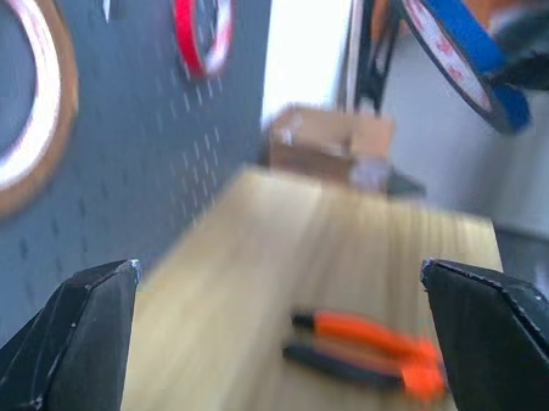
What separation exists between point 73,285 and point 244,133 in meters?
0.507

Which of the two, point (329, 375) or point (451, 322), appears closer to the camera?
point (451, 322)

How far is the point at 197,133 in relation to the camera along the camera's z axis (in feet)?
1.446

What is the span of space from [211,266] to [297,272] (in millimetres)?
76

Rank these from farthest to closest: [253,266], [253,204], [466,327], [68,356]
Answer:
[253,204]
[253,266]
[466,327]
[68,356]

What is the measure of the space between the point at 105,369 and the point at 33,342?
0.62 inches

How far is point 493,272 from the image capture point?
0.091 meters

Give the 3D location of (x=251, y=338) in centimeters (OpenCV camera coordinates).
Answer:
(-1.7, 9.7, 34.2)

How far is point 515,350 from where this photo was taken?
7.4cm

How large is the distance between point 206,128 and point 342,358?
25.3cm

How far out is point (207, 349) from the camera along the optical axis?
1.072ft

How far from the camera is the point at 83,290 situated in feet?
0.251

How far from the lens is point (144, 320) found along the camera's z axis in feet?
1.119

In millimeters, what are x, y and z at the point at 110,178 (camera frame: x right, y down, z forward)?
(-105, -17, 303)

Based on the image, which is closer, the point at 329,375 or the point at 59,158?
the point at 59,158

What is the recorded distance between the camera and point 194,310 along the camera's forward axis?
359 mm

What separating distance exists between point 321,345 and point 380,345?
1.60 inches

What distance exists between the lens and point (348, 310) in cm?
38.4

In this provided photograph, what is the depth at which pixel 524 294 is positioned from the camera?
0.080 meters

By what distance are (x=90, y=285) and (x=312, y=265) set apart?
36.2 cm

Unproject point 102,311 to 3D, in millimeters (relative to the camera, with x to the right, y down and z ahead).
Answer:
(-29, 18, 79)

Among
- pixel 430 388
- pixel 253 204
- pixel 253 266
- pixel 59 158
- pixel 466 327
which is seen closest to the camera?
pixel 466 327

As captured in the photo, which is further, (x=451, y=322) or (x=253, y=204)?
(x=253, y=204)
